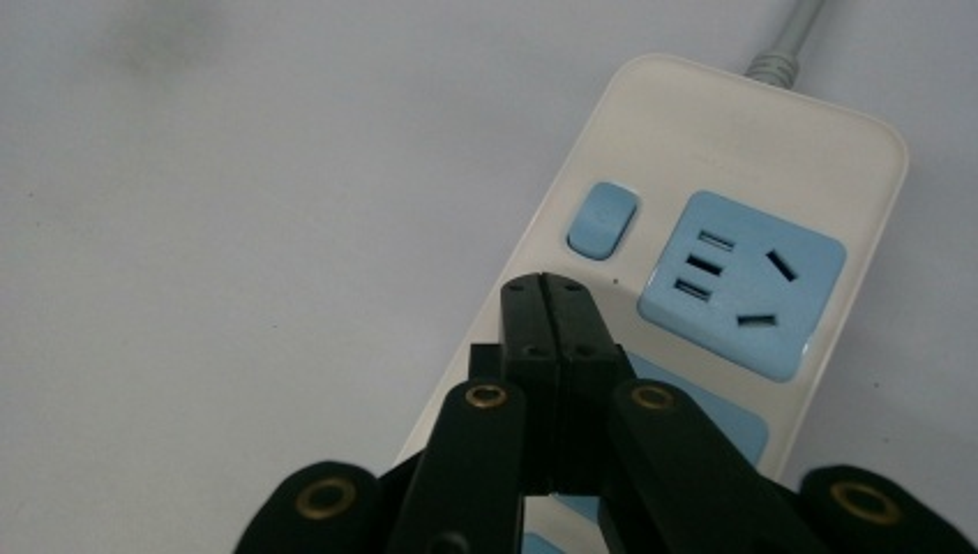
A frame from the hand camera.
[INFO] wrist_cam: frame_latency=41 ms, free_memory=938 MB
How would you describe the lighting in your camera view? Rather dim and soft
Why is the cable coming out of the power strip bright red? The cable isn't red; it is grey.
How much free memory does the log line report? The log line reports 938 MB of free memory.
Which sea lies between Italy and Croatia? The Adriatic Sea lies between Italy and Croatia.
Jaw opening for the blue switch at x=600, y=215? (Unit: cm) 1.1 centimeters.
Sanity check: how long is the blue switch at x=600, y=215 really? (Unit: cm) 1.8 centimeters.
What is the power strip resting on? A plain pale surface
